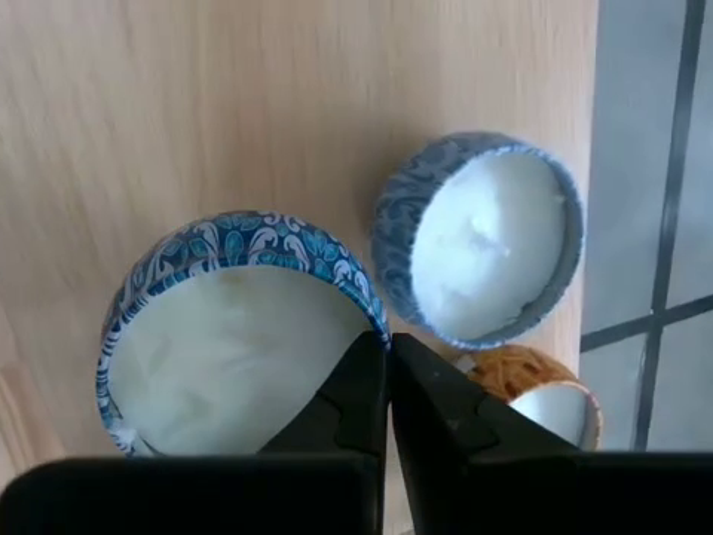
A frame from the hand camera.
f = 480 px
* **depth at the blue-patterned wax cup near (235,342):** 10 centimetres
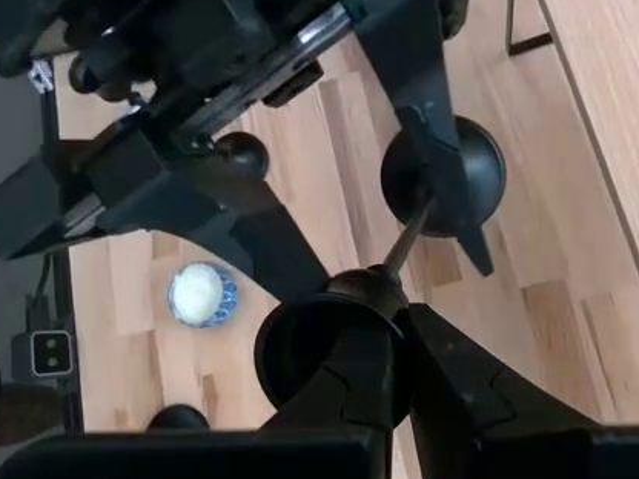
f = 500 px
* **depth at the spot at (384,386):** 7 centimetres
